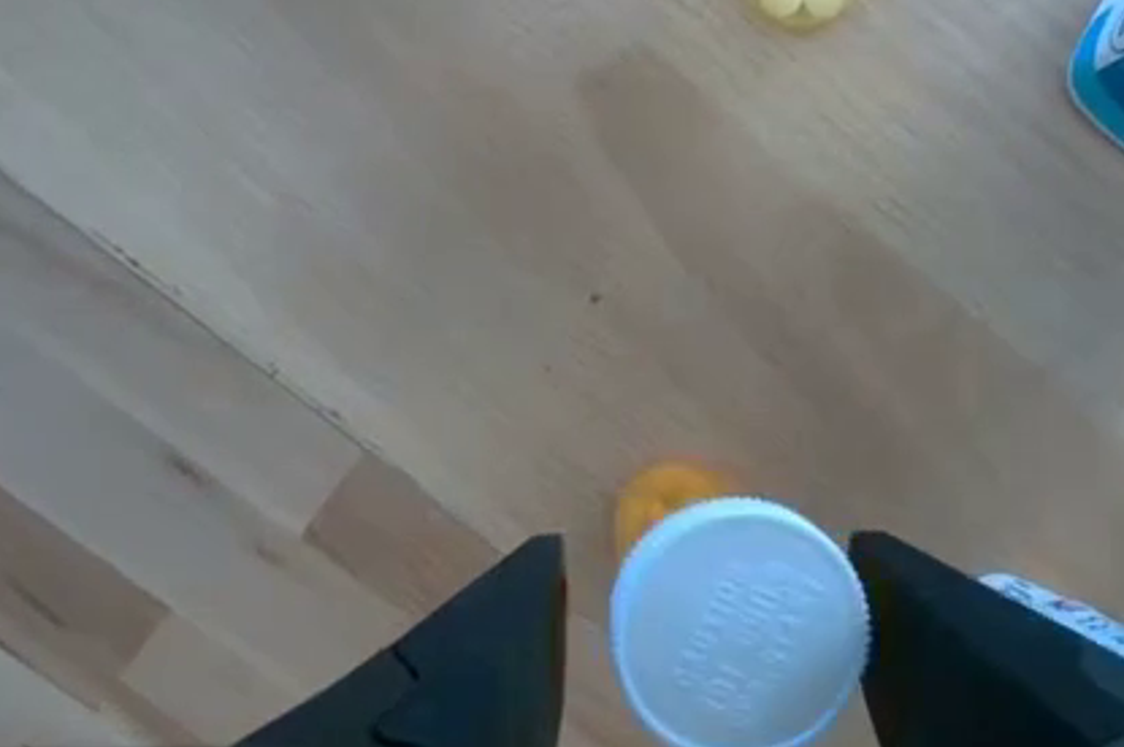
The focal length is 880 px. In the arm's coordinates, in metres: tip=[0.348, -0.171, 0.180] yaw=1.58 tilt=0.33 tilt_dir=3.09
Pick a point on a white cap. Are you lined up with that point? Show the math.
White cap: pixel (738, 621)
Where the gripper would land: (722, 566)
Gap right in the image ≈ -0.001 m
Gap up in the image ≈ -0.001 m
Image right, in the arm's axes = (cos(yaw), sin(yaw)) = (cos(1.58), sin(1.58)) = (-0.009, 1.000)
Image up, in the arm's axes = (-sin(yaw), cos(yaw)) = (-1.000, -0.009)
Move = gap right · image right + gap up · image up = -0.001 · (-0.009, 1.000) + (-0.001) · (-1.000, -0.009) = (0.001, -0.001) m
Goal = tip + move = (0.348, -0.171) + (0.001, -0.001) = (0.349, -0.172) m
Distance to move = √(0.001² + (-0.001)²) = 0.001 m
Lined up (within 0.02 m)? 0.001 < 0.02, so yes
